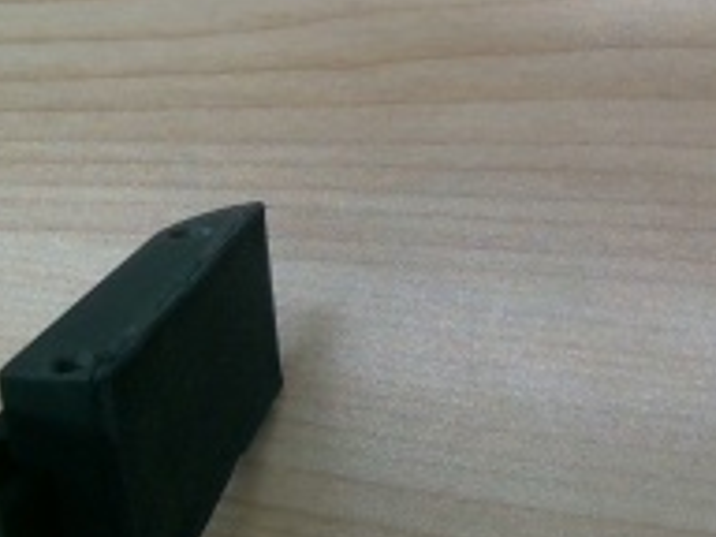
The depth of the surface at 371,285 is 4.4 inches.
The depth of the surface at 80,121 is 5.1 inches.
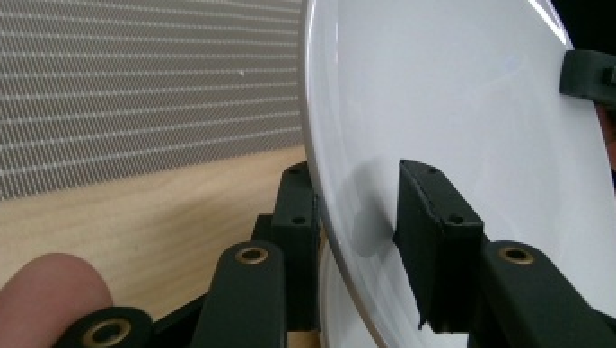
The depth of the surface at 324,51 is 3.9 inches.
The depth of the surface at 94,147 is 7.8 inches.
